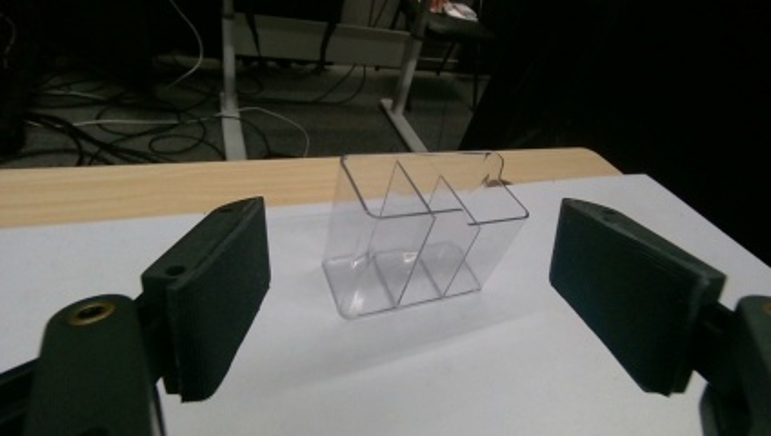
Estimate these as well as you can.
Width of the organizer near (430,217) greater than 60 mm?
yes
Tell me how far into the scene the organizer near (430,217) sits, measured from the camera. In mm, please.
The organizer near (430,217) sits about 242 mm away.
